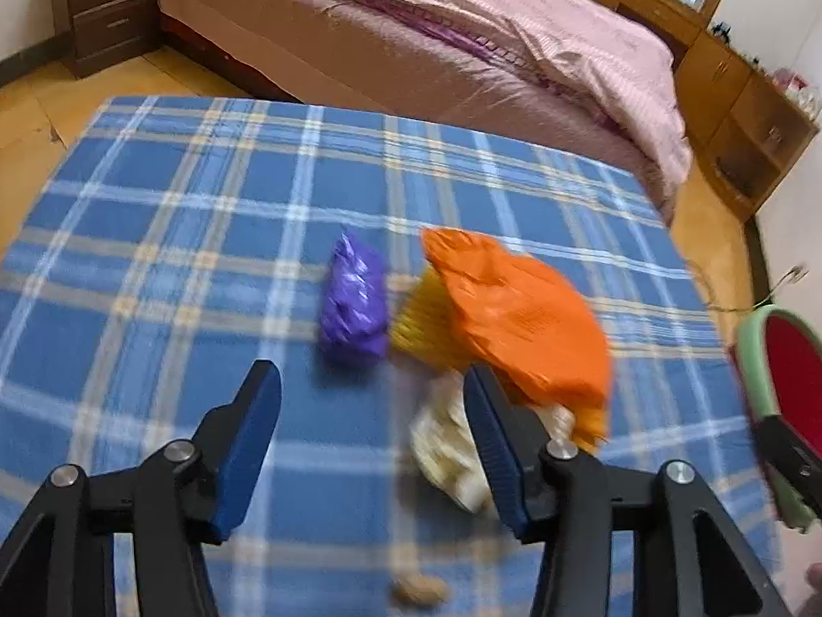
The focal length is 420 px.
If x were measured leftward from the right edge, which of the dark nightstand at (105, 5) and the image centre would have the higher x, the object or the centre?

the object

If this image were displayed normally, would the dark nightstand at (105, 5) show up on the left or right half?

left

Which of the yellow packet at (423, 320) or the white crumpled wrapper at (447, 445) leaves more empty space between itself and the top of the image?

the white crumpled wrapper

